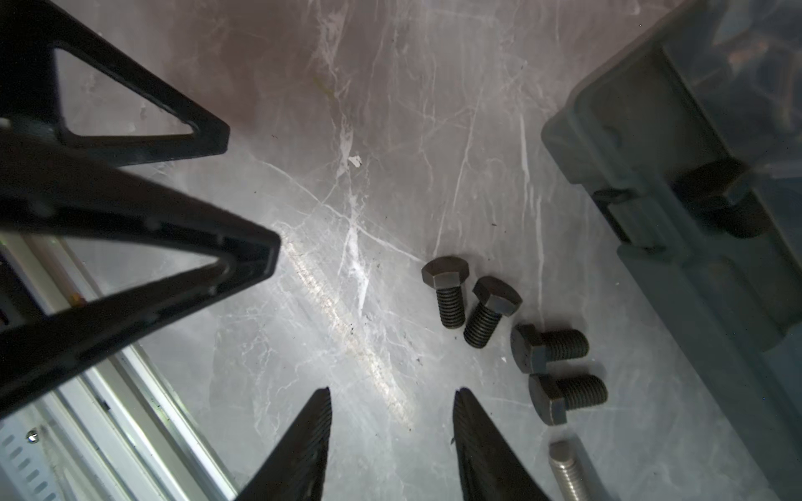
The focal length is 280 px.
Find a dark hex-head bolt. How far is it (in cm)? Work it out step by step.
Pixel: (499, 299)
Edges: (464, 332), (507, 284)
Size in pixels = sqrt((507 - 464)^2 + (332 - 284)^2) = 64 px
Physical size: about 3.3 cm
Depth = focal length * physical size / size in pixels = 280 * 3.3 / 64 = 14.4 cm
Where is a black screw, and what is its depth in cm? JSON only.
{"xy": [536, 347], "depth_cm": 13.7}
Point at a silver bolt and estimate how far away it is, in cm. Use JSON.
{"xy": [566, 468], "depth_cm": 14.8}
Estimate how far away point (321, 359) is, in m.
0.179
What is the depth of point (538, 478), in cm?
16.6
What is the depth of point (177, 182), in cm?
18.0
